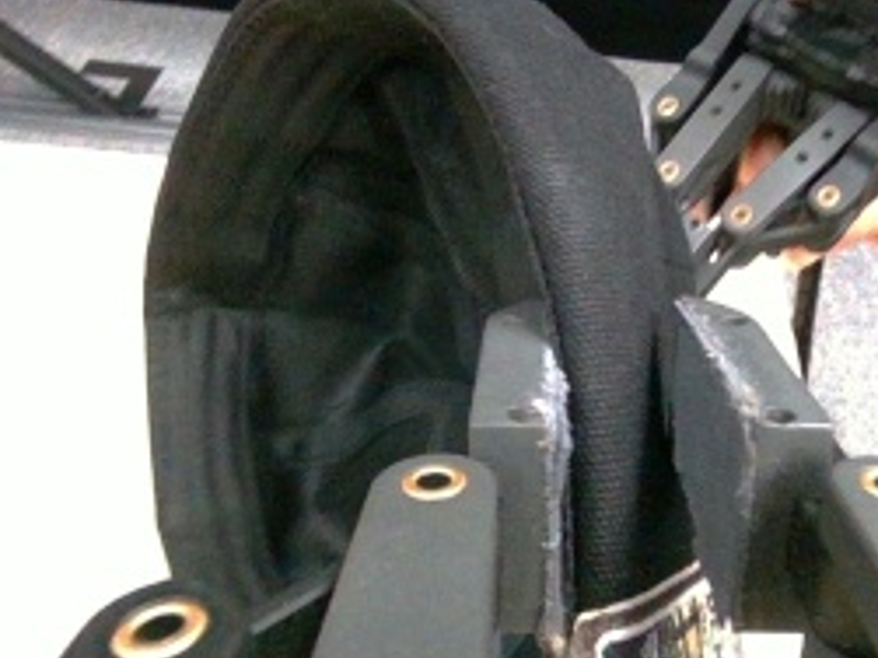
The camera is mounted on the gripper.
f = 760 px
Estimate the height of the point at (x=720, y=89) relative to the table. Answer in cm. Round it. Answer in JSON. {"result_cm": 17}
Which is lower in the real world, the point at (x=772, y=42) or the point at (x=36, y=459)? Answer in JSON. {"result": "point at (x=36, y=459)"}
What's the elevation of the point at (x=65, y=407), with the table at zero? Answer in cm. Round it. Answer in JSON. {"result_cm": 0}
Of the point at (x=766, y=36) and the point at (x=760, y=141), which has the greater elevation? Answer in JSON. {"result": "point at (x=766, y=36)"}
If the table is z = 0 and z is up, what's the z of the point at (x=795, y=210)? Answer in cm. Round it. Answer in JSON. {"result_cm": 16}
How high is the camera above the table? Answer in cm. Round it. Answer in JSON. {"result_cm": 29}
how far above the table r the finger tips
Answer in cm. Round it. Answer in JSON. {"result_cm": 20}
